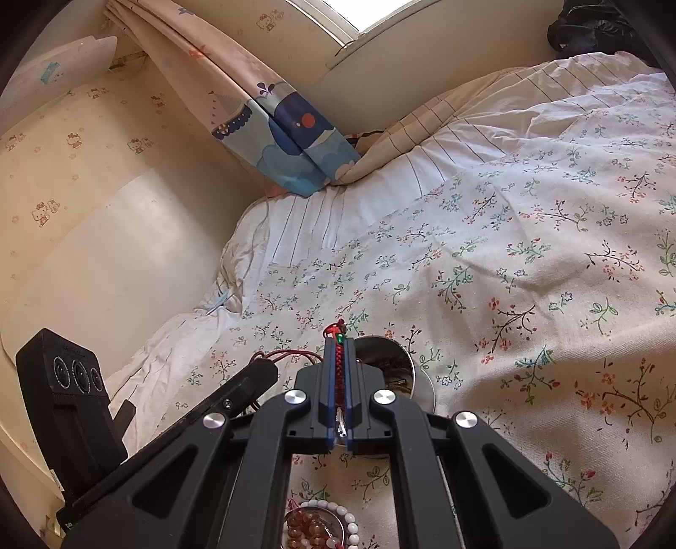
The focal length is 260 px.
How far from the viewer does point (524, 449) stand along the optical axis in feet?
0.34

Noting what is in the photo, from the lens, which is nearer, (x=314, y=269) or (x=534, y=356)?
(x=534, y=356)

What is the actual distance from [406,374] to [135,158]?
121.9 cm

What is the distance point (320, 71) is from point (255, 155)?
0.43 meters

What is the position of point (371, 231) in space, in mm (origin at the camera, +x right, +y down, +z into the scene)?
(62, -102, 505)

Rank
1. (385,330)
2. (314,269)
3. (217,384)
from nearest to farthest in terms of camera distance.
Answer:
1. (385,330)
2. (217,384)
3. (314,269)

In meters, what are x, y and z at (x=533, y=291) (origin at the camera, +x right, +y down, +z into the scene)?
(0.146, 0.006, 0.156)

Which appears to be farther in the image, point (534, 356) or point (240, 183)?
point (240, 183)

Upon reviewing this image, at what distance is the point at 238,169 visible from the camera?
1.15m

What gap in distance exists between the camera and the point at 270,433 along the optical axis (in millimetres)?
62

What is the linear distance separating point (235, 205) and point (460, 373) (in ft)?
3.75

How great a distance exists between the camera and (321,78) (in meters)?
0.78

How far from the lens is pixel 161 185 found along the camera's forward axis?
2.695 ft

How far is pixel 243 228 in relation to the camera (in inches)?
32.98

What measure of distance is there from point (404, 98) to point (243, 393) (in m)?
1.00

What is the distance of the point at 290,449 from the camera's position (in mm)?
67

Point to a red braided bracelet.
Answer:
[339, 368]

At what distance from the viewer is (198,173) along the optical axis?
972mm
